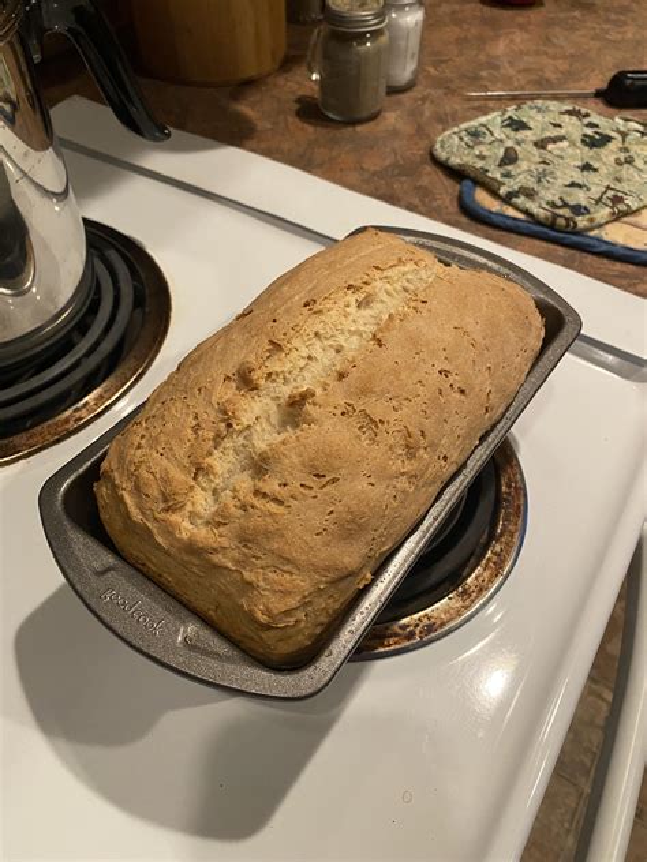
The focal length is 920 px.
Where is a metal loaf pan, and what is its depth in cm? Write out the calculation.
Position in the image: (199, 637)
Endpoints: (113, 629), (580, 322)
Apparent size = √((580 - 113)² + (629 - 322)²) = 559 px
Physical size ≈ 25.1 cm
Distance = focal length · physical size / apparent size = 920 · 25.1 / 559 = 41.3 cm
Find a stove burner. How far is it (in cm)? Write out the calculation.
Position in the image: (457, 563)
Endpoints: (381, 656), (520, 465)
Apparent size = √((520 - 381)² + (656 - 465)²) = 236 px
Physical size ≈ 13.2 cm
Distance = focal length · physical size / apparent size = 920 · 13.2 / 236 = 51.5 cm
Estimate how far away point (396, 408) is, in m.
0.443
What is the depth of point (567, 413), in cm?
58.1
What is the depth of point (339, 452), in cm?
42.5
